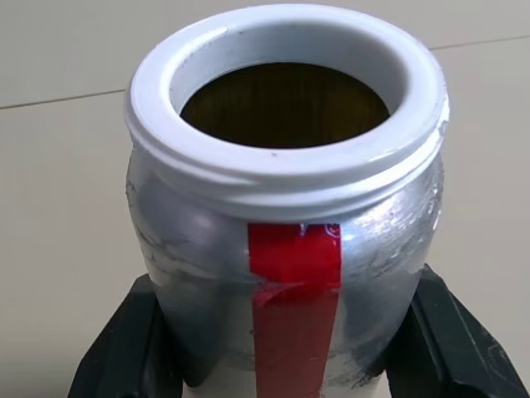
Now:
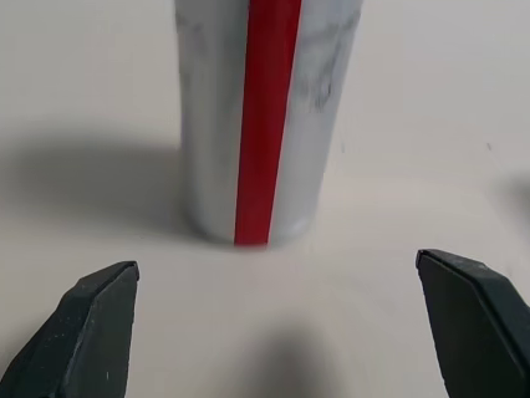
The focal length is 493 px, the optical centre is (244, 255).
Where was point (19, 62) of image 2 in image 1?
[35, 279]
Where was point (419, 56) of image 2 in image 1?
[470, 224]
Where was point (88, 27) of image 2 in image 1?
[108, 220]
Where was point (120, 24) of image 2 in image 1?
hidden
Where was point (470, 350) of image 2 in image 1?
on the gripper
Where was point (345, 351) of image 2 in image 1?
out of view
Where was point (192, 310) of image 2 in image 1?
out of view
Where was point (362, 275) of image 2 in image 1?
out of view
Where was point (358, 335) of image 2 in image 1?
out of view
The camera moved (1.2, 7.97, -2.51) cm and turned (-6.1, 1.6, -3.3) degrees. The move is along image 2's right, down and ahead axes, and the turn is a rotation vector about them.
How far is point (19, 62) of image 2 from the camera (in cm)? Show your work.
Match in image 1: (35, 279)
Lens distortion: small
Corrected for the turn = (35, 279) rotated by (6.1, -1.6, 3.3) degrees = (19, 214)
Parallax in y = 214 - 62 = 152 px
Pixels from centre = 214 - 255 = -41 px
Depth = (focal length × move down - pixels from centre × move ahead) / parallax = (493 × 7.97 - (-41) × (-2.51)) / 152 = (3929.21 - 102.91) / 152 = 3826.3 / 152 = 25.2 cm
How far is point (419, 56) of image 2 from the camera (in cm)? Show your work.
Match in image 1: (470, 224)
Lens distortion: small
Corrected for the turn = (470, 224) rotated by (6.1, -1.6, 3.3) degrees = (459, 184)
Parallax in y = 184 - 56 = 128 px
Pixels from centre = 184 - 255 = -71 px
Depth = (focal length × move down - pixels from centre × move ahead) / parallax = (493 × 7.97 - (-71) × (-2.51)) / 128 = (3929.21 - 178.21) / 128 = 3751 / 128 = 29.3 cm
